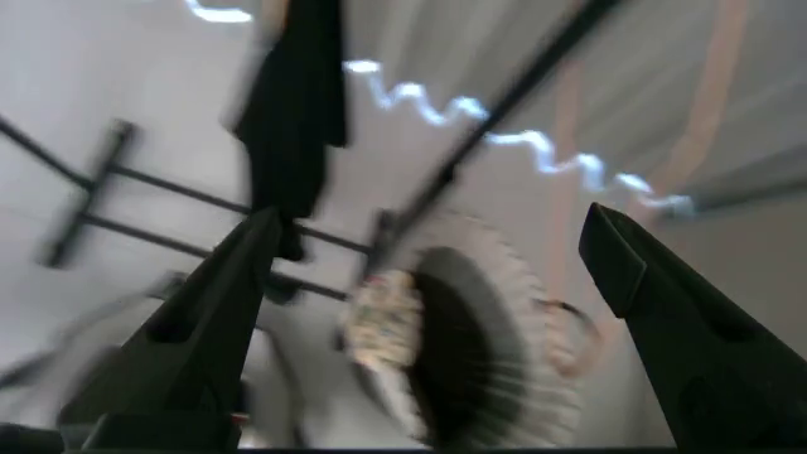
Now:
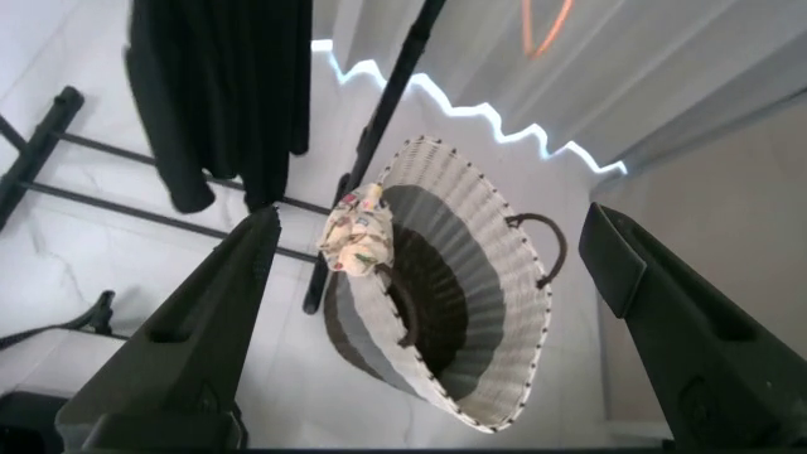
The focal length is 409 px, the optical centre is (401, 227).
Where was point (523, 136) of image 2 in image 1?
[573, 166]
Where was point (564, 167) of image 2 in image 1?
[616, 198]
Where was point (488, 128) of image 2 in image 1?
[534, 155]
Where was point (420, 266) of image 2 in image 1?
[452, 308]
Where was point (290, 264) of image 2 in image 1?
[325, 302]
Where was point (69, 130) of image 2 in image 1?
[122, 164]
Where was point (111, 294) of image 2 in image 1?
hidden
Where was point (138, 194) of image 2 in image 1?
[184, 228]
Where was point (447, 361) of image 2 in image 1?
[469, 415]
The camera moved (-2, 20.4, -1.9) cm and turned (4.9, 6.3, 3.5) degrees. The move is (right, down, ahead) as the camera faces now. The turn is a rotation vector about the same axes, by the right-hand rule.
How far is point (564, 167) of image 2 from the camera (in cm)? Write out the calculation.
In image 1: (616, 198)
Lens distortion: small
Without the rotation = (616, 198) rotated by (-4.9, -6.3, -3.5) degrees = (560, 223)
Shift in y = 223 - 167 = 56 px
Pixels from centre = 223 - 227 = -4 px
Depth = (focal length * move down - pixels from centre * move ahead) / shift = (409 * 20.4 - (-4) * (-1.9)) / 56 = (8343.6 - 7.6) / 56 = 8336 / 56 = 148.9 cm
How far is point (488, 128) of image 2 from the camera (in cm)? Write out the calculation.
In image 1: (534, 155)
Lens distortion: small
Without the rotation = (534, 155) rotated by (-4.9, -6.3, -3.5) degrees = (481, 186)
Shift in y = 186 - 128 = 58 px
Pixels from centre = 186 - 227 = -41 px
Depth = (focal length * move down - pixels from centre * move ahead) / shift = (409 * 20.4 - (-41) * (-1.9)) / 58 = (8343.6 - 77.9) / 58 = 8265.7 / 58 = 142.5 cm
